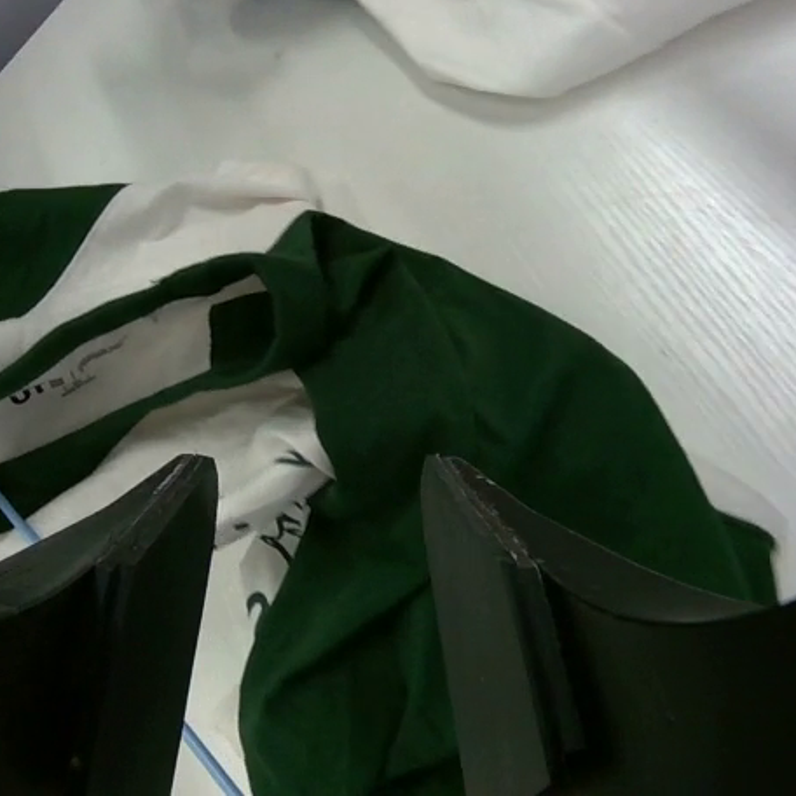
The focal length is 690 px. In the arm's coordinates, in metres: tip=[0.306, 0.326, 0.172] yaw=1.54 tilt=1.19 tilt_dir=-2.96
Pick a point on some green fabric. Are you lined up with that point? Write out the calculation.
Green fabric: pixel (418, 360)
Where the gripper would land if it went straight down: (512, 519)
Offset right in the picture: about -0.005 m
Offset up in the picture: about 0.047 m
Picture right, in the arm's axes = (cos(yaw), sin(yaw)) = (cos(1.54), sin(1.54)) = (0.031, 1.000)
Picture up, in the arm's axes = (-sin(yaw), cos(yaw)) = (-1.000, 0.031)
Move = offset right * picture right + offset up * picture up = -0.005 * (0.031, 1.000) + 0.047 * (-1.000, 0.031) = (-0.047, -0.004) m
New position = tip + move = (0.306, 0.326) + (-0.047, -0.004) = (0.259, 0.322) m
Length of the move = sqrt((-0.047)^2 + (-0.004)^2) = 0.047 m
Lined up (within 0.02 m)? 0.047 >= 0.02, so no
